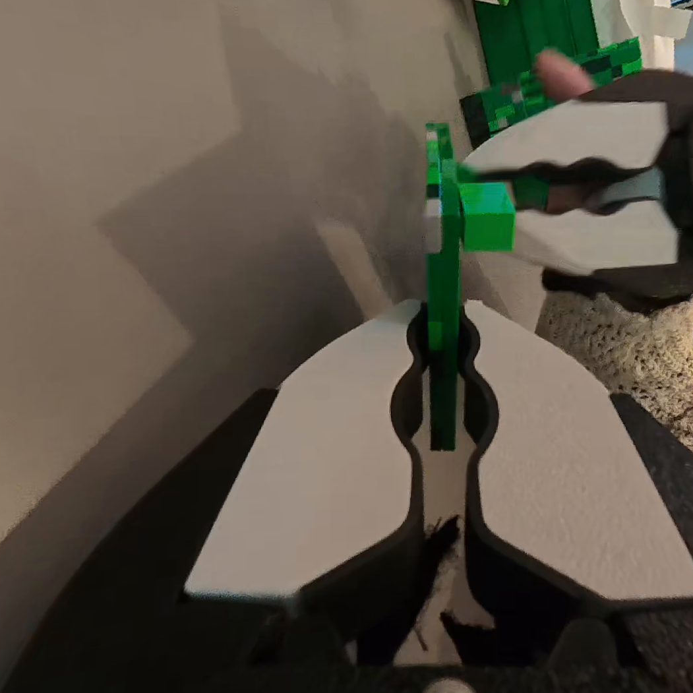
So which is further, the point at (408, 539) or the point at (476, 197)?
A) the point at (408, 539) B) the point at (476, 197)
B)
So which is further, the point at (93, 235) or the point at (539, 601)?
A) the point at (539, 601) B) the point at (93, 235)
B)
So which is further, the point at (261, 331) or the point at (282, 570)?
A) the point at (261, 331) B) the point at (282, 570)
A)
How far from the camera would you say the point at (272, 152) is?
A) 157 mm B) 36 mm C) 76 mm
A)
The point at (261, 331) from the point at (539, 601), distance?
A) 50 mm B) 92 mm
B)
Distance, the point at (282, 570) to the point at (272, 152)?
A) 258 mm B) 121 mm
B)
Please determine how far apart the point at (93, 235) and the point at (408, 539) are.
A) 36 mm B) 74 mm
B)
